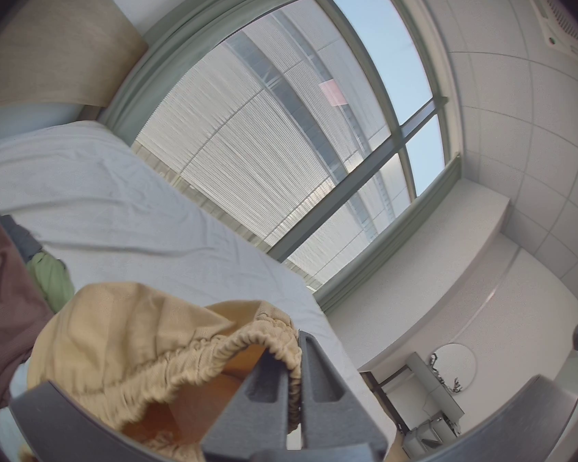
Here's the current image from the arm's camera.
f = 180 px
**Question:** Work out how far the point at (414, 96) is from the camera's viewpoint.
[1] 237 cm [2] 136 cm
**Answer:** [2]

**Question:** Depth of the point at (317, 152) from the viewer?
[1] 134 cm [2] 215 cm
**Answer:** [1]

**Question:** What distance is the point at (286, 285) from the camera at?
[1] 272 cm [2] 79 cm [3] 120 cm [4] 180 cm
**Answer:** [3]

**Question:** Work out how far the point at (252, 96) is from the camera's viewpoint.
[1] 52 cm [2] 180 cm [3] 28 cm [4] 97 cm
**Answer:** [4]

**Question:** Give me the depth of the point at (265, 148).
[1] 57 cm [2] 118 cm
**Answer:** [2]

